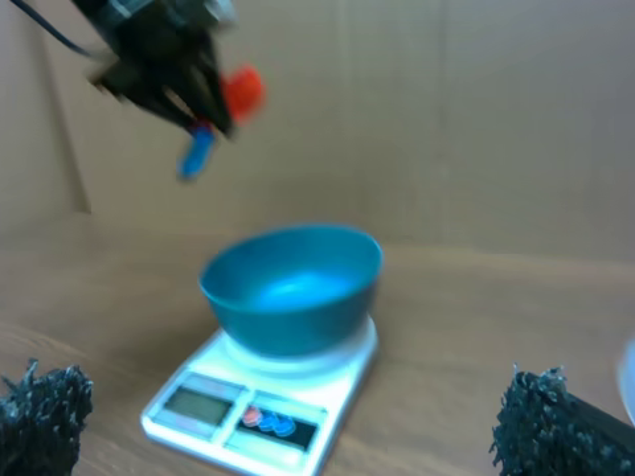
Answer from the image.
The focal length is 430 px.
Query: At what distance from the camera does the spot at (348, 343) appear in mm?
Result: 375 millimeters
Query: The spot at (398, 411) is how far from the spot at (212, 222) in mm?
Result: 584 millimeters
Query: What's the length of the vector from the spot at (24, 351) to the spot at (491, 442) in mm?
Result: 501 millimeters
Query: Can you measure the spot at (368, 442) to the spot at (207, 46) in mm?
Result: 330 millimeters
